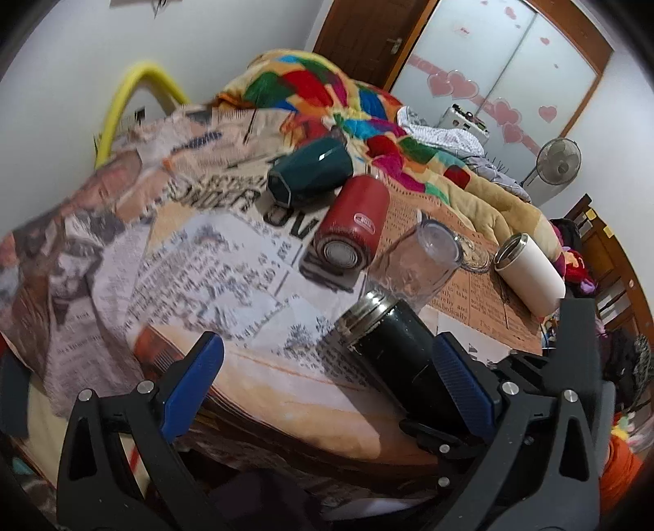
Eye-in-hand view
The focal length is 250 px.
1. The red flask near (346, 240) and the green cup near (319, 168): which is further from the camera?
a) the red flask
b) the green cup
b
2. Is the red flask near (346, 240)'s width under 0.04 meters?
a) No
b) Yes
a
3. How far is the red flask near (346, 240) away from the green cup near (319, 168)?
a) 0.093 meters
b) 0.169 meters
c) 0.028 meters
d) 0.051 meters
a
